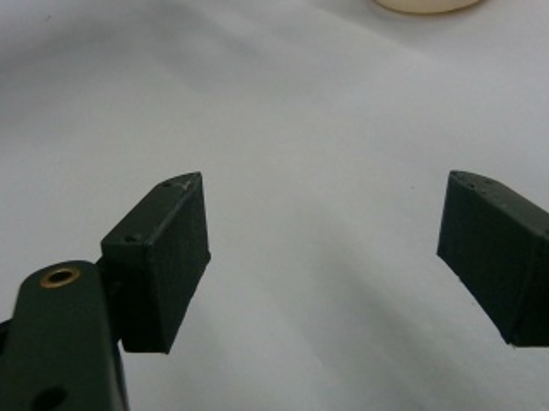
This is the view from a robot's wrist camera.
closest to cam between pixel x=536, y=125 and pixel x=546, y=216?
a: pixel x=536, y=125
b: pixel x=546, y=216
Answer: b
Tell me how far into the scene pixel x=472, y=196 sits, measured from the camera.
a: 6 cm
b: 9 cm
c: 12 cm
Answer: b
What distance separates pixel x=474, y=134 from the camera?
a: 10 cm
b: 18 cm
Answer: b
